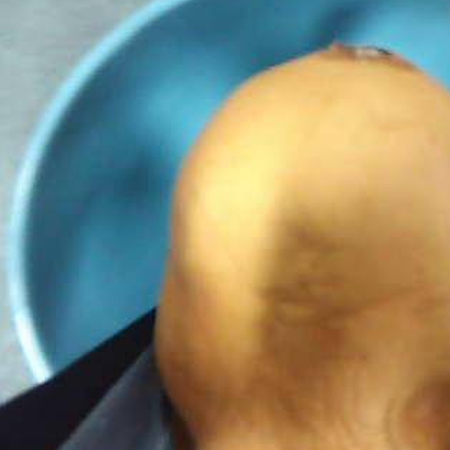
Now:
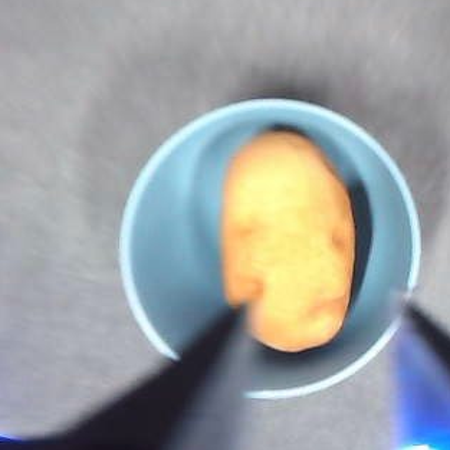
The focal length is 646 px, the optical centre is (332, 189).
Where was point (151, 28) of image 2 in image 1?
out of view
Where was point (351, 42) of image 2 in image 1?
out of view
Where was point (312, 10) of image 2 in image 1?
out of view
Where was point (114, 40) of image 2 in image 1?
out of view
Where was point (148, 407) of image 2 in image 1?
on the gripper
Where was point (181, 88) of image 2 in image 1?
out of view
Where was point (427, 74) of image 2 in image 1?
out of view
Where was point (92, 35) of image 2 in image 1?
out of view
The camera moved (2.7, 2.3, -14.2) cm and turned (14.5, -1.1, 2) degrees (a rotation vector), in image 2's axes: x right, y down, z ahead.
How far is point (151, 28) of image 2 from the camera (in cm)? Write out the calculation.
In image 1: out of view, so can't triangulate
Depth by eye ≈ 31.4 cm
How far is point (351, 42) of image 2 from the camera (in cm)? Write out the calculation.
In image 1: out of view, so can't triangulate
Depth by eye ≈ 32.2 cm
